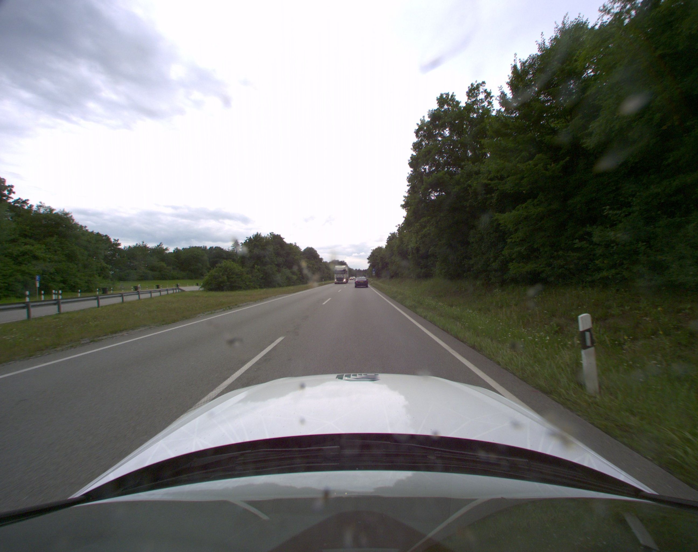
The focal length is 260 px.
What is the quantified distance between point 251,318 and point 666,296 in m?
11.9

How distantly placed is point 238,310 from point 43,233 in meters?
47.3

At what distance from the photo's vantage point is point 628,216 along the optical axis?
705 centimetres

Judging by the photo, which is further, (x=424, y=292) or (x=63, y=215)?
(x=63, y=215)

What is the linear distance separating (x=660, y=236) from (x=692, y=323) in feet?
9.15

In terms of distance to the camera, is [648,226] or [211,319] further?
[211,319]

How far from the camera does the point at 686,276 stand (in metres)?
5.28

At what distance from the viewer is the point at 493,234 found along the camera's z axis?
12.2 meters

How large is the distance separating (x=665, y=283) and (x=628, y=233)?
1615 mm

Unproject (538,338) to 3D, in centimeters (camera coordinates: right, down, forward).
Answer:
(393, 135, 556)

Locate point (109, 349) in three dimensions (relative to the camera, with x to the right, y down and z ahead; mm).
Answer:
(-5364, 1618, 5734)

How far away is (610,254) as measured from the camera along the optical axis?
7.36m

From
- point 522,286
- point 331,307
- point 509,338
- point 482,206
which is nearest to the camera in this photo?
point 509,338

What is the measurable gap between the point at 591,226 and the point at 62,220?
60520 millimetres

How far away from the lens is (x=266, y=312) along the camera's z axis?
11.6 m

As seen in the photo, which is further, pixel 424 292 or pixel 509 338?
pixel 424 292

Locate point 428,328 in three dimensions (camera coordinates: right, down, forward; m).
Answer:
(2.12, 1.52, 7.49)

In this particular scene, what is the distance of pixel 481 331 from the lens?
653 cm

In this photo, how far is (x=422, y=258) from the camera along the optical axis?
29689 mm

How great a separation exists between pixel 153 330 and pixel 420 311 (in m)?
9.06

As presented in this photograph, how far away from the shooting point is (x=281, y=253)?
66885 millimetres

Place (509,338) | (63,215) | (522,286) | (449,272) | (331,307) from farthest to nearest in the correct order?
1. (63,215)
2. (449,272)
3. (331,307)
4. (522,286)
5. (509,338)

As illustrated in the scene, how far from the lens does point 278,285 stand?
185ft
